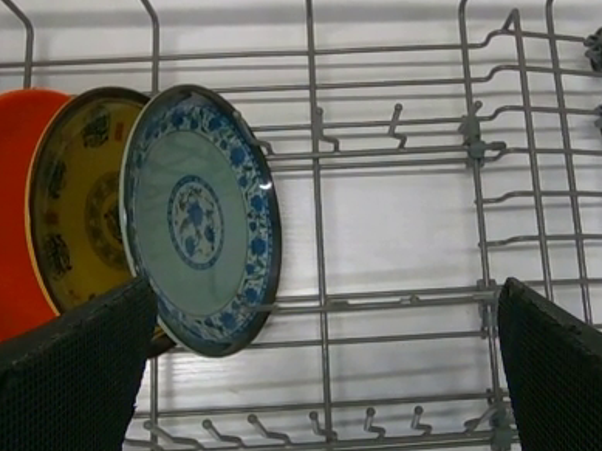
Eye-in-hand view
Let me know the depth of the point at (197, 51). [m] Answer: 0.453m
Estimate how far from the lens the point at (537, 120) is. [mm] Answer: 444mm
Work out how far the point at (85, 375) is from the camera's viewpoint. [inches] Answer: 4.5in
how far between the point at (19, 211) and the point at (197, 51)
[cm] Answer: 18.6cm
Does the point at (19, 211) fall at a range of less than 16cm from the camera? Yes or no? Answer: no
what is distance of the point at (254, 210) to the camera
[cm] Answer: 40.3cm
